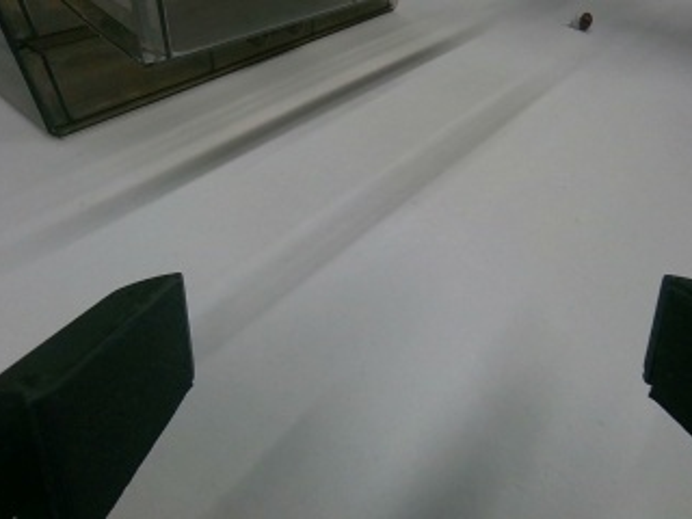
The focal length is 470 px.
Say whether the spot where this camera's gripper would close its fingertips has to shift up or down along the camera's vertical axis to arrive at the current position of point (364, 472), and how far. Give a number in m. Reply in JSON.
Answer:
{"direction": "down", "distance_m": 0.049}

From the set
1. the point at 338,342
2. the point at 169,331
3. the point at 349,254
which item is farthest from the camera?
the point at 349,254

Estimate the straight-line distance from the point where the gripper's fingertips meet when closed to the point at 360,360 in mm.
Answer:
43

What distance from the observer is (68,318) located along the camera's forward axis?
147 mm

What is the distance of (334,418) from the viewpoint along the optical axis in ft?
0.431

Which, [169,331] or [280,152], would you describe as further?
[280,152]

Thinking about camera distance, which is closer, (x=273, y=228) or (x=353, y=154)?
(x=273, y=228)

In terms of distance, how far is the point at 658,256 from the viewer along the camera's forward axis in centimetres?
18.4

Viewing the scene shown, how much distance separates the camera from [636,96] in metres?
0.274

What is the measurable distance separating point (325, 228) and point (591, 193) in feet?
0.409

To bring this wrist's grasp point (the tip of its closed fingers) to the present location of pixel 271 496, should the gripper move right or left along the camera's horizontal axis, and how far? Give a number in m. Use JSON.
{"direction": "left", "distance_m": 0.036}

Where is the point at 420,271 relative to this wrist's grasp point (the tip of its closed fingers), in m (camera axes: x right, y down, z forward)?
(0.010, -0.002, 0.058)

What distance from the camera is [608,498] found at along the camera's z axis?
4.75 inches

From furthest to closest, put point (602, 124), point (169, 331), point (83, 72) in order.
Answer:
point (602, 124), point (83, 72), point (169, 331)

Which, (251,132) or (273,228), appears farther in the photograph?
(251,132)

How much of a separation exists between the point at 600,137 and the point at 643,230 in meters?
0.070

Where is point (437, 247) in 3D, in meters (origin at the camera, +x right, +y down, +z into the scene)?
(0.035, -0.005, 0.178)

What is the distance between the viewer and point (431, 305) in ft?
0.523

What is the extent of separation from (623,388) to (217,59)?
22.7cm

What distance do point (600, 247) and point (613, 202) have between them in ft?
0.113

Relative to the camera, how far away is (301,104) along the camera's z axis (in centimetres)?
23.8

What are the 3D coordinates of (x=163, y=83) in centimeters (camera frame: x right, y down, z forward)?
(-8.5, -8.2, 22.3)

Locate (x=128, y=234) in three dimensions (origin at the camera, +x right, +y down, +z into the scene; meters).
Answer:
(-0.077, -0.009, 0.171)

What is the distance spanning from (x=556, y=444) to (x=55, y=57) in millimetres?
220

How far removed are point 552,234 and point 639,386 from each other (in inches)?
2.66

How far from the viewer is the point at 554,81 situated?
0.911 ft

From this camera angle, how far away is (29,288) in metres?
0.153
